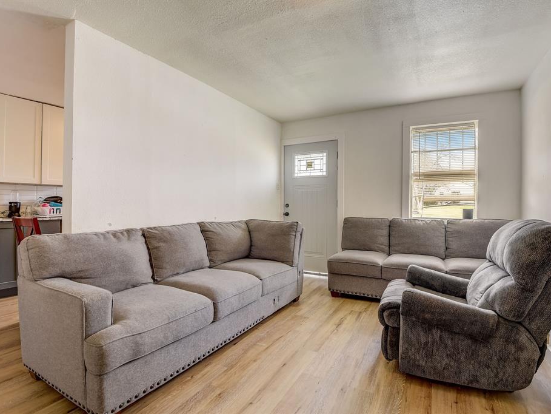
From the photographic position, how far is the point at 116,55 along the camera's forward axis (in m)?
2.57

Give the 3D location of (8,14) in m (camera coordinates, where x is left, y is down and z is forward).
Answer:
(1.91, -1.38, 2.19)

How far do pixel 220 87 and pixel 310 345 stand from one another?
2.95 metres

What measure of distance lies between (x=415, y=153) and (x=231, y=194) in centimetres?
258

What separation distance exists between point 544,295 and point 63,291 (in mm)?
2537

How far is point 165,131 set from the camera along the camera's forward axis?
3.02 m

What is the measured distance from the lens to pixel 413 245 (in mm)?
3635

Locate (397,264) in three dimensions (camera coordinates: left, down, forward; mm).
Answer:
(-1336, 633, 3191)

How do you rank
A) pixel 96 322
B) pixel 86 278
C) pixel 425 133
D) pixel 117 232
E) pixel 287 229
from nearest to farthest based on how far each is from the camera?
pixel 96 322, pixel 86 278, pixel 117 232, pixel 287 229, pixel 425 133

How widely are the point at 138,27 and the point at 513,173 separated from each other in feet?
13.8

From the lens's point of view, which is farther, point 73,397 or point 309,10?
point 309,10

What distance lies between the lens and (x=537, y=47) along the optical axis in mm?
2480

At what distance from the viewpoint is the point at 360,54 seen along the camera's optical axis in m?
2.68

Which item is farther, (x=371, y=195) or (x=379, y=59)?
(x=371, y=195)

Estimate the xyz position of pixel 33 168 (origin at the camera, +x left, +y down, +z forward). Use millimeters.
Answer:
(3196, -510, 4035)

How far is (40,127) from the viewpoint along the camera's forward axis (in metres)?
4.09

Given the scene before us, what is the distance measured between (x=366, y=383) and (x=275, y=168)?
3583 millimetres

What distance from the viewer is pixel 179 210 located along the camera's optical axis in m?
3.16

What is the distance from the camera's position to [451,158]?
150 inches

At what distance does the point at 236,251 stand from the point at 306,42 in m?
2.11

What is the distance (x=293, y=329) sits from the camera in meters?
2.62

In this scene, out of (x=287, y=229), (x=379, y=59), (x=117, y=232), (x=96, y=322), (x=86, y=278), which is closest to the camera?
(x=96, y=322)
